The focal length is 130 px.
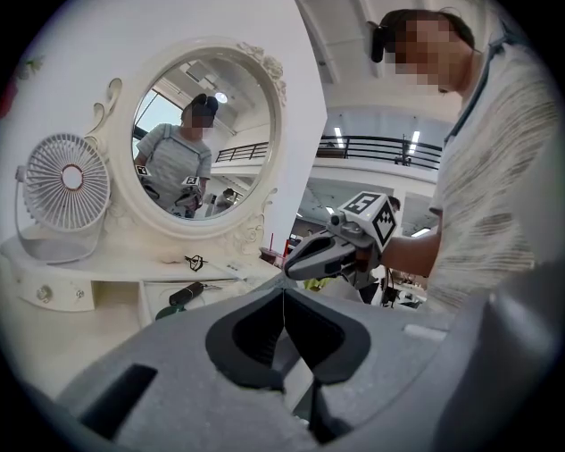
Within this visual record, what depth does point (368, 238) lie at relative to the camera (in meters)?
0.18

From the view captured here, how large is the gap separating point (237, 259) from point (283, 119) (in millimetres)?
590

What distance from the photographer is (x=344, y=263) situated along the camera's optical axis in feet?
0.62

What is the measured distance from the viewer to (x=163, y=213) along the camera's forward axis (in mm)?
265

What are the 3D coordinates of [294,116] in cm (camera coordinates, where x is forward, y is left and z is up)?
(56.3, -5.7, 54.9)

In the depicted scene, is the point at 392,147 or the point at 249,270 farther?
the point at 392,147

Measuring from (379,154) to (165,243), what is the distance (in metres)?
3.88

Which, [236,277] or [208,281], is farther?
[236,277]

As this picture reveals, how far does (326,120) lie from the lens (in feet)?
3.12

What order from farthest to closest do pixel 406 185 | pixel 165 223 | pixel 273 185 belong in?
pixel 406 185 > pixel 273 185 > pixel 165 223

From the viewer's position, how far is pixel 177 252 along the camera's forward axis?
26.7 centimetres

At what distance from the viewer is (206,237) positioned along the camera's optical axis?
0.37 meters

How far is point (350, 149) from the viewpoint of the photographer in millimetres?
2814

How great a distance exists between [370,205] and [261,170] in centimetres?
45.8

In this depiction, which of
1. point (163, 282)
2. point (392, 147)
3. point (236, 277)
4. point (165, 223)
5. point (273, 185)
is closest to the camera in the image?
point (163, 282)

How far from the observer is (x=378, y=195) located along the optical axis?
0.19 m

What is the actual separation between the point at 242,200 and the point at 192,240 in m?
0.23

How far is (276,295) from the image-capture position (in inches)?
3.87

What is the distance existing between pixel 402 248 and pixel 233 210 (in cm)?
48.4

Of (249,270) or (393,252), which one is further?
(249,270)

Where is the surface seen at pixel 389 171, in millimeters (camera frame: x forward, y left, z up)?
(2055, -2039, 1039)

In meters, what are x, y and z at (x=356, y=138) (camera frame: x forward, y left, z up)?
(2.760, -1.856, 2.202)

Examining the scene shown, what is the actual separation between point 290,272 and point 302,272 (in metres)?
0.02
